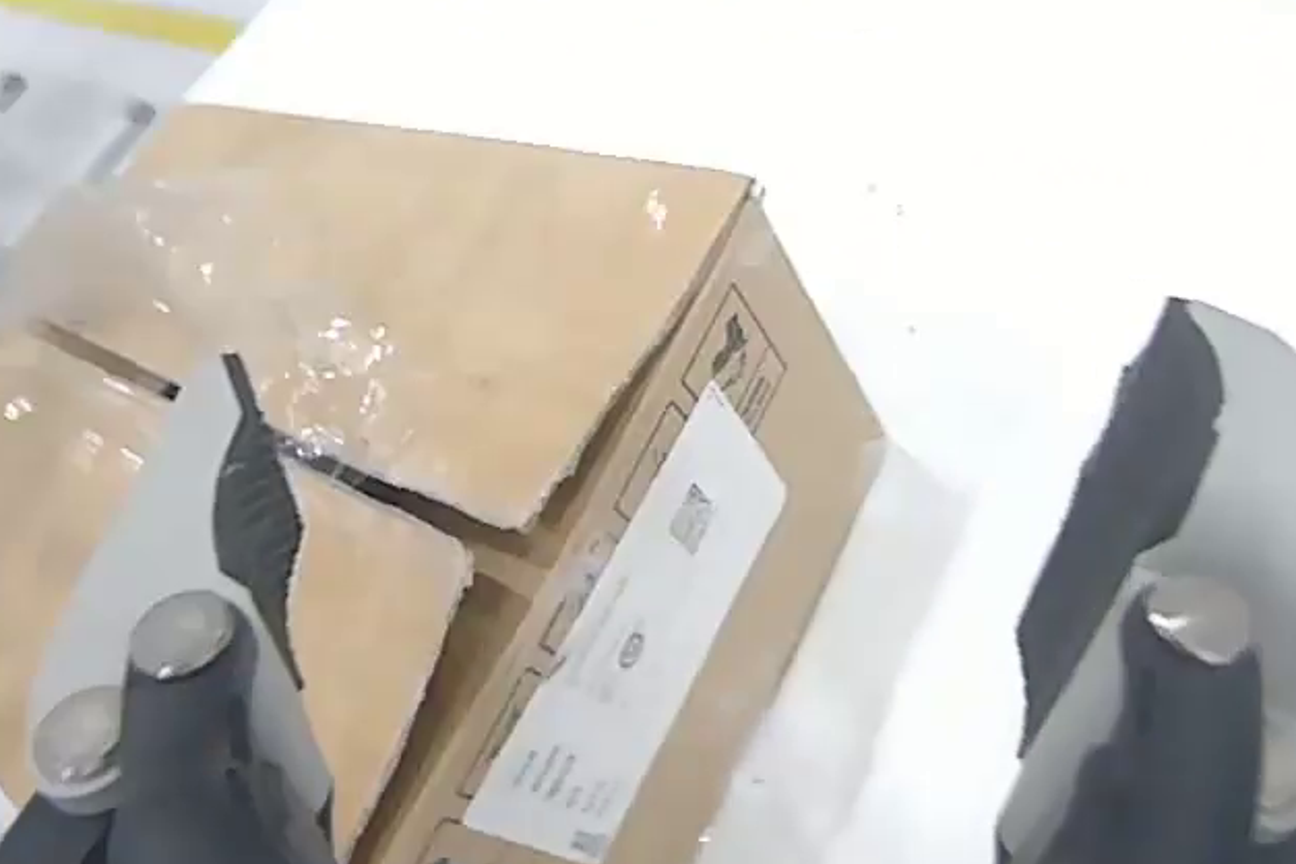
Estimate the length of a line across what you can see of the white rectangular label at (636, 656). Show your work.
Physical size ~ 13.2 cm
Edges: (528, 846), (758, 443)
Apparent size = sqrt((758 - 528)**2 + (846 - 443)**2) = 464 px
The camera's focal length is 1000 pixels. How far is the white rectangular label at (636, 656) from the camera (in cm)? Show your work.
Distance = focal length * physical size / apparent size = 1000 * 13.2 / 464 = 28.4 cm
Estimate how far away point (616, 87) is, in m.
0.583
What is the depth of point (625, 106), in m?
0.570
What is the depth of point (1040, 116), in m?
0.450
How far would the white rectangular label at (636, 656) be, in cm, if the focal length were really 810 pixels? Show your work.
Distance = focal length * physical size / apparent size = 810 * 13.2 / 464 = 23.0 cm
